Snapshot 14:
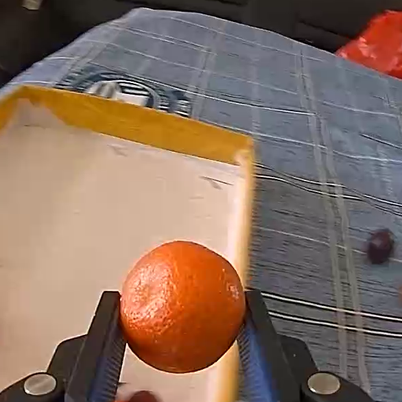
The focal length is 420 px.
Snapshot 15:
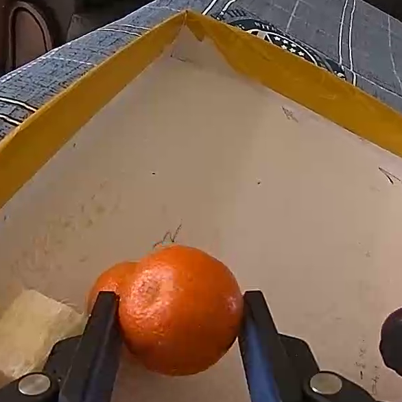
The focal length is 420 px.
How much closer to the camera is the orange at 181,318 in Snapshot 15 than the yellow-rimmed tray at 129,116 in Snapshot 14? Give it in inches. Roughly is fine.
11
